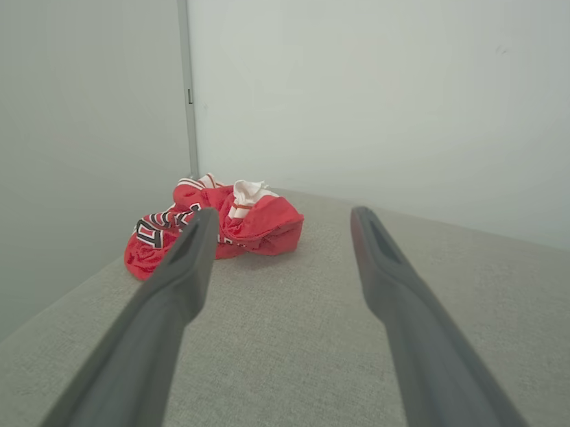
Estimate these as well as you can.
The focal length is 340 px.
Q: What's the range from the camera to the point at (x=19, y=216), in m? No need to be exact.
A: Depth: 0.57 m.
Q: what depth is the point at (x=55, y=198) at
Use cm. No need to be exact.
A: It's about 61 cm away.
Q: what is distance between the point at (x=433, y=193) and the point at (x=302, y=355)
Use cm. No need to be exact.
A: About 53 cm, straight-line.
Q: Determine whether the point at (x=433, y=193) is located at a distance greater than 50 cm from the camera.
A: Yes.
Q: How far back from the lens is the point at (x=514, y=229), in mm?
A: The point at (x=514, y=229) sits about 644 mm away.
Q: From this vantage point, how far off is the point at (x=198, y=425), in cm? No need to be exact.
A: Its depth is about 24 cm.
